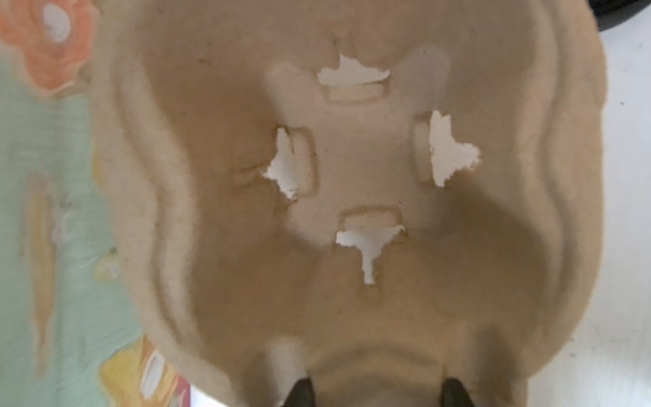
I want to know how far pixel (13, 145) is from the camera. 0.101 m
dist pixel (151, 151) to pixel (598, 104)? 0.085 m
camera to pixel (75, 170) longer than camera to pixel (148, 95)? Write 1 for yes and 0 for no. 1
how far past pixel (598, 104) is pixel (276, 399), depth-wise 0.030 m
